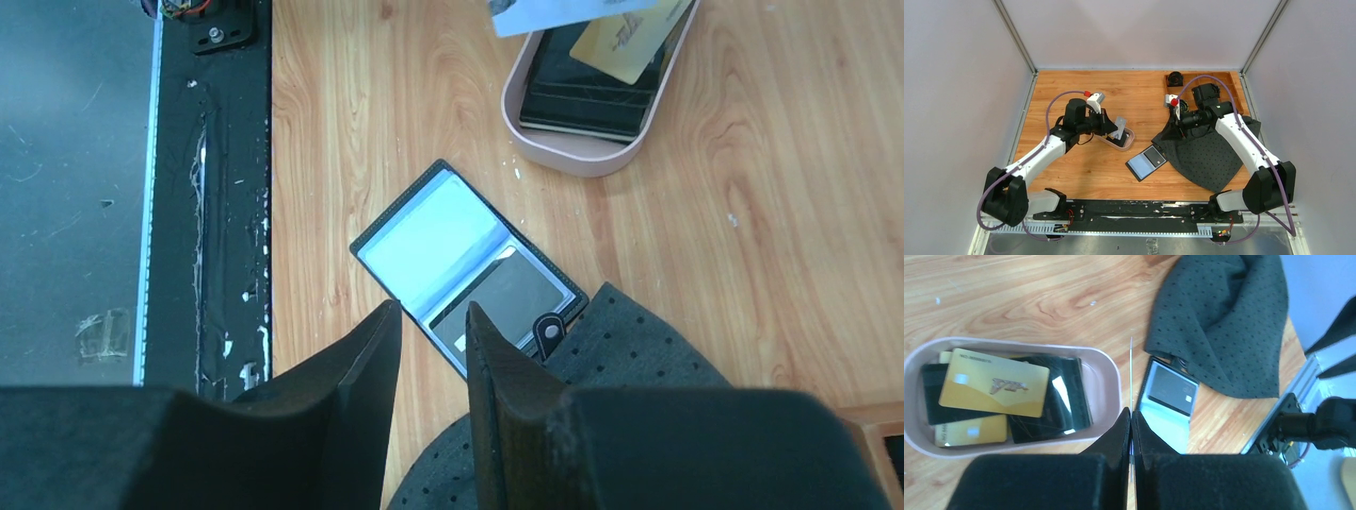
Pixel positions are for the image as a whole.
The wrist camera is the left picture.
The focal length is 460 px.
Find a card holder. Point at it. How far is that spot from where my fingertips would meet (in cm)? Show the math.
Where the fingertips would meet: at (429, 313), depth ≈ 14.9 cm
Card holder: at (458, 250), depth ≈ 34.1 cm
Forward = object depth - fingertip depth = 34.1 - 14.9 = 19.2 cm
Right of the fingertips ≈ 1.4 cm
Down from the fingertips ≈ -2.1 cm
Straight-line distance = √(forward² + right² + down²) = √(19.2² + 1.4² + (-2.1)²) = 19.4 cm
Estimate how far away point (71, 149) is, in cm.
45.9
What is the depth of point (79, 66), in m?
0.480
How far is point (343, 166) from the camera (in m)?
0.388
